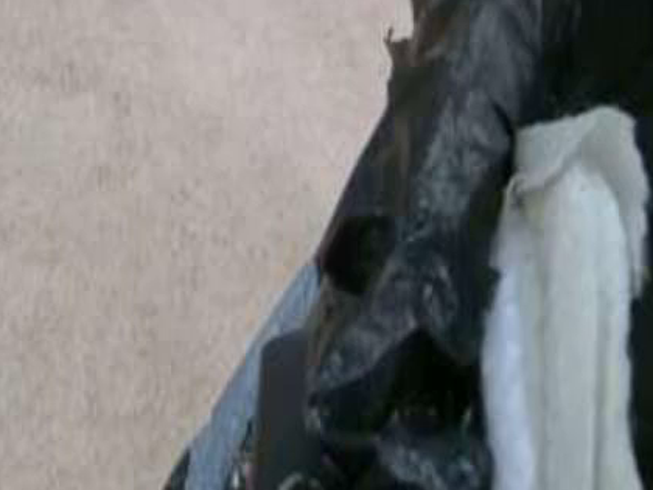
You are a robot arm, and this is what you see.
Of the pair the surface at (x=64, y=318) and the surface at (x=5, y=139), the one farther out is the surface at (x=5, y=139).
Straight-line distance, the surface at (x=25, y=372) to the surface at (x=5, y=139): 0.183 meters.
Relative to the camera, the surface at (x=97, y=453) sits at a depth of 0.484 meters.
